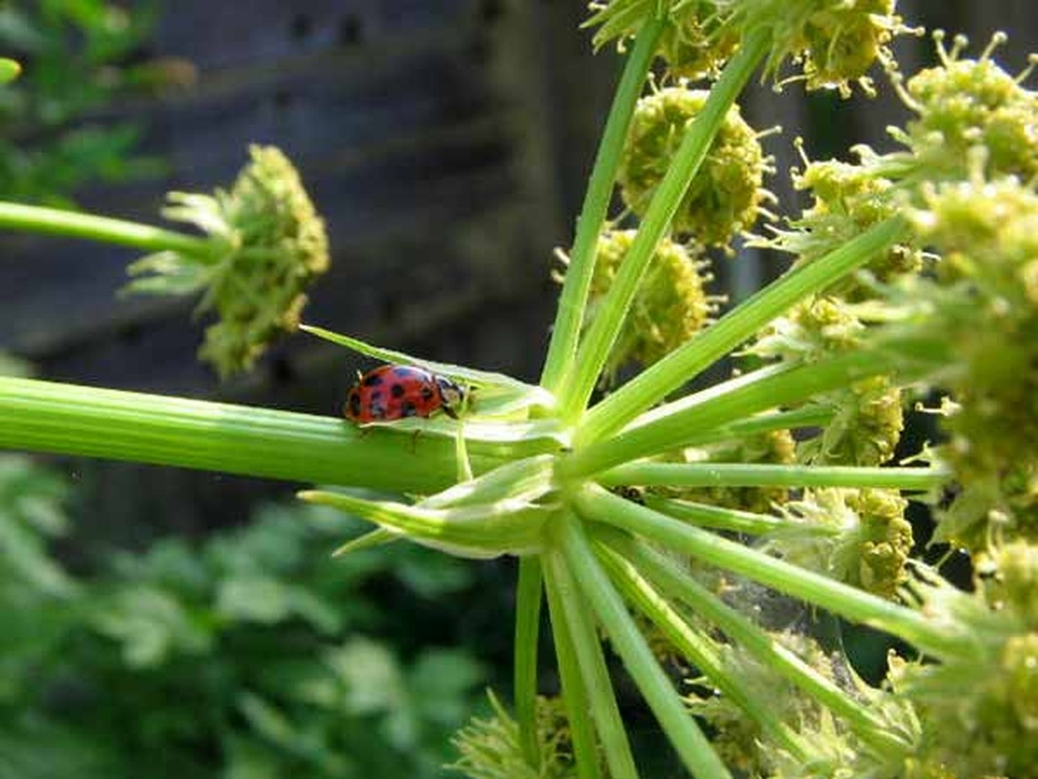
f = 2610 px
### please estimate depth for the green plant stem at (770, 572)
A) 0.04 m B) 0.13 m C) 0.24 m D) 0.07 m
B) 0.13 m

